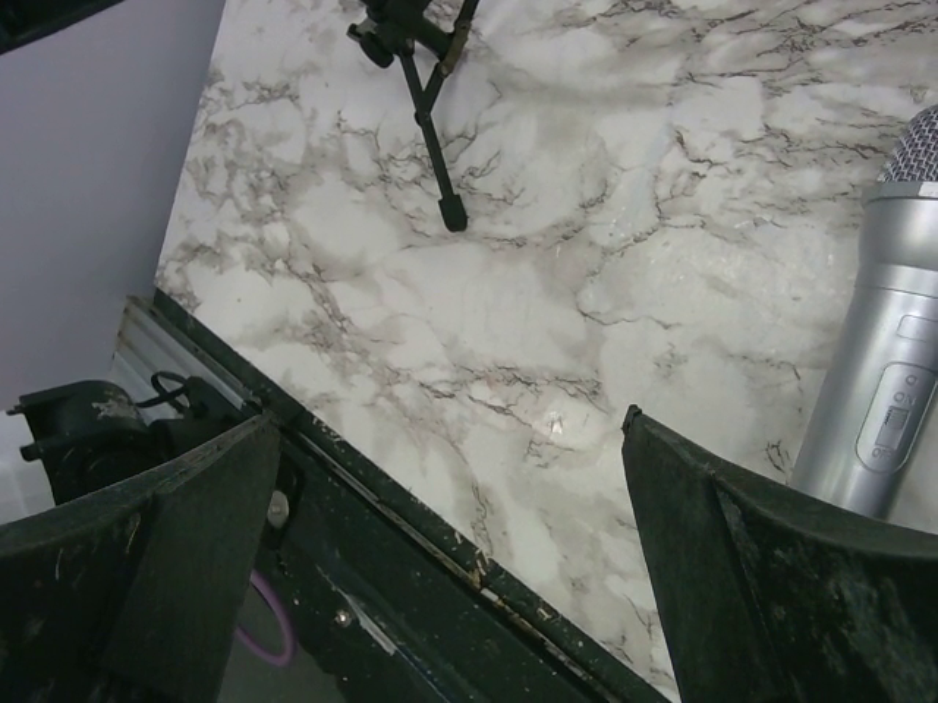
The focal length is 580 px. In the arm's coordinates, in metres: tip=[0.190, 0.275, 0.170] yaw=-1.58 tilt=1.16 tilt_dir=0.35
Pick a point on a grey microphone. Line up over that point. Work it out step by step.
Grey microphone: pixel (877, 388)
Where the gripper would land: (667, 435)
Gap right in the image ≈ 0.086 m
Gap up in the image ≈ 0.014 m
Image right, in the arm's axes = (cos(yaw), sin(yaw)) = (cos(-1.58), sin(-1.58)) = (-0.009, -1.000)
Image up, in the arm's axes = (-sin(yaw), cos(yaw)) = (1.000, -0.009)
Move = gap right × image right + gap up × image up = 0.086 × (-0.009, -1.000) + 0.014 × (1.000, -0.009) = (0.013, -0.086) m
Goal = tip + move = (0.190, 0.275) + (0.013, -0.086) = (0.203, 0.189) m
Length of the move = √(0.013² + (-0.086)²) = 0.087 m
Already lined up (within 0.02 m)? 0.087 ≥ 0.02, so no
